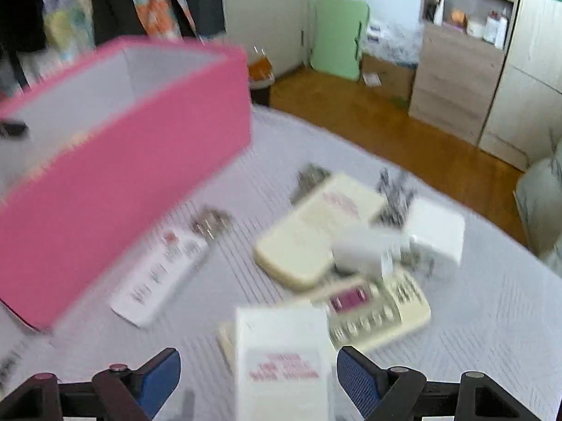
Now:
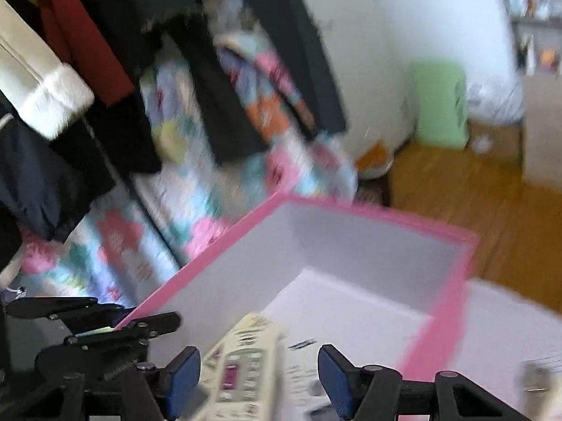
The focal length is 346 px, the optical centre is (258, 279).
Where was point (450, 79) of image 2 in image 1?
[353, 17]
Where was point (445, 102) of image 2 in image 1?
[344, 36]
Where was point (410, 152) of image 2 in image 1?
[301, 76]
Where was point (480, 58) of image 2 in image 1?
[390, 3]
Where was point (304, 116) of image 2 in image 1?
[189, 20]
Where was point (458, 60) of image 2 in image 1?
[367, 1]
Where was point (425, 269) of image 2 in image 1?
hidden
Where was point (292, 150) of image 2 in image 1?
hidden
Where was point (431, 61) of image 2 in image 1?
out of view
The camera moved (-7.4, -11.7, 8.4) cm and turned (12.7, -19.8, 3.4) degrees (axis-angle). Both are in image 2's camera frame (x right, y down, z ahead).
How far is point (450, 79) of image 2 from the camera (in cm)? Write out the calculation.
Same point in image 1: (353, 17)
Lens distortion: too large to triangulate
Depth ≈ 164.4 cm
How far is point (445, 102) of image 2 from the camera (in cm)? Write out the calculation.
Same point in image 1: (344, 36)
Lens distortion: too large to triangulate
Depth ≈ 178.8 cm
